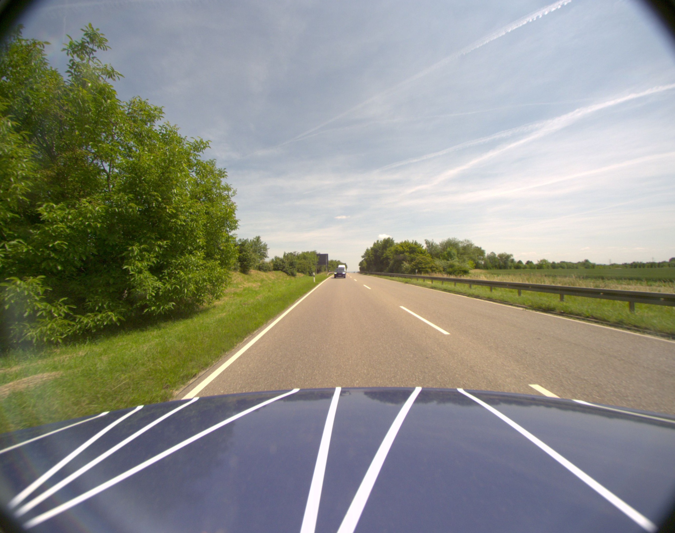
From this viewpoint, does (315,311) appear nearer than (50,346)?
No

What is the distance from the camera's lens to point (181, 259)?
25.6 ft

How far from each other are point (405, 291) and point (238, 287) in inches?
459

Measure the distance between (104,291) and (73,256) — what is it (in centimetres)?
126

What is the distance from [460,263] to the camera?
5027cm

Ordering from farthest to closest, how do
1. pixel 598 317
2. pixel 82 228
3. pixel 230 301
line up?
pixel 230 301, pixel 598 317, pixel 82 228

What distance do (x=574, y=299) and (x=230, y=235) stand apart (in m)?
12.4

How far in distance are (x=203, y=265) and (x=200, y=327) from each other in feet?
7.59

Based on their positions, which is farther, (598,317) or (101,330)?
(598,317)

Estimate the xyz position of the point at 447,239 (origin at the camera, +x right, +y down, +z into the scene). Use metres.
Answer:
(28.09, -7.70, 61.23)

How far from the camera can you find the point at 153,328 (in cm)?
718

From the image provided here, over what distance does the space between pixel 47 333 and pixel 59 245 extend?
1.87m

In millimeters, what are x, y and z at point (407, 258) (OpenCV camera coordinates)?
(10851, -1625, 37564)

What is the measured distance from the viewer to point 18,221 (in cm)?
503

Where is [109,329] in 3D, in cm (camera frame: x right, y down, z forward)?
(-530, 139, 547)

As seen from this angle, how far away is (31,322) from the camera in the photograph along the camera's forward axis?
5.22 m

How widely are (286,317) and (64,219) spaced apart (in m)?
5.66

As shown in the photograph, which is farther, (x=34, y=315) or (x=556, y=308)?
(x=556, y=308)

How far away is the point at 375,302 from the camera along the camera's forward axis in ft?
36.1

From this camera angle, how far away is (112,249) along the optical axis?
596cm

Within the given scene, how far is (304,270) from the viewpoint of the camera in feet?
150

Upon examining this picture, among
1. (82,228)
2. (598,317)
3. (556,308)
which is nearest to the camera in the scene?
(82,228)

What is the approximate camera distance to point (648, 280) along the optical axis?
2131 cm
